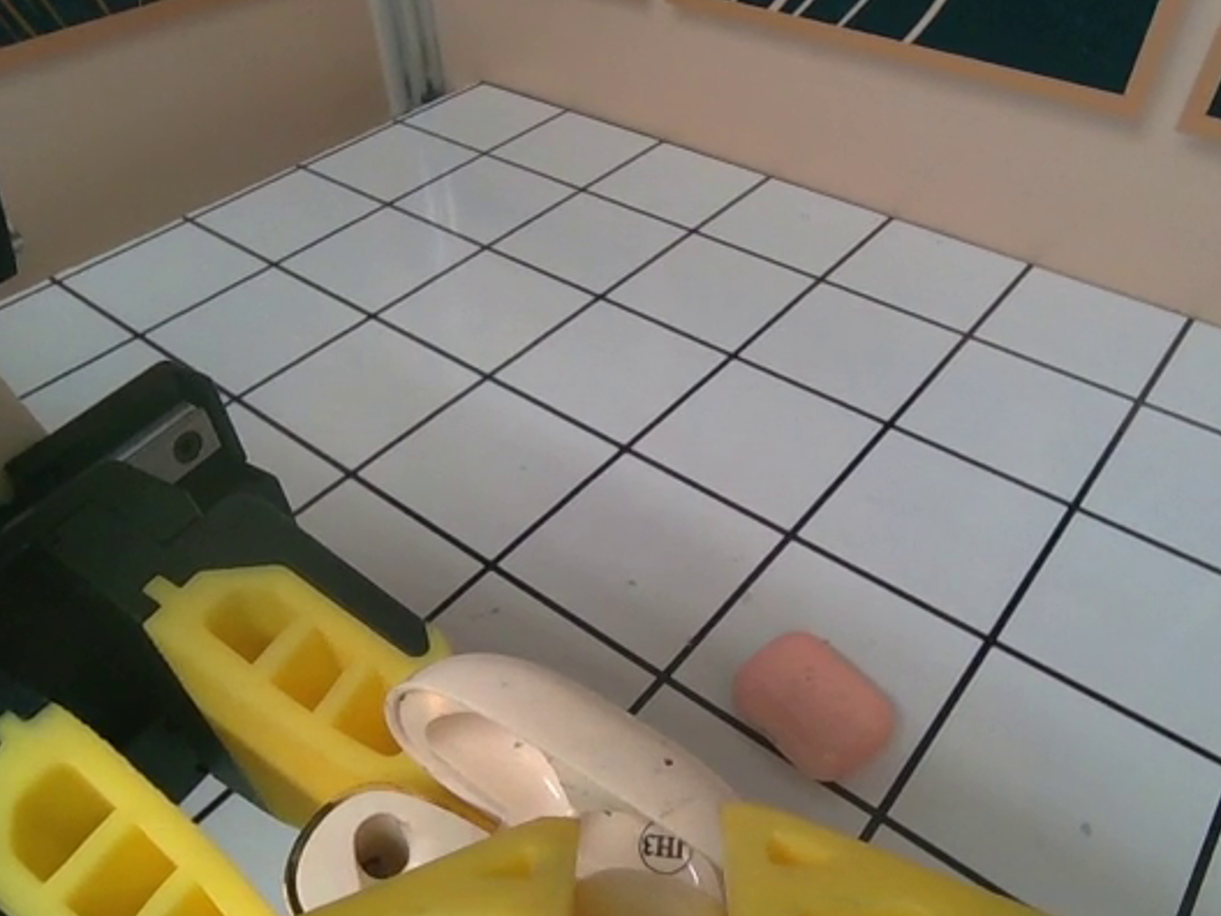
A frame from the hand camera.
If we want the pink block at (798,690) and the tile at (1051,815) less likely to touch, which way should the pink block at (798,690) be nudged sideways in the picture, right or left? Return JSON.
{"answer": "left"}

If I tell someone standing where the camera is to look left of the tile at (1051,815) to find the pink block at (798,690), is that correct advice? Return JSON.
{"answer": "yes"}

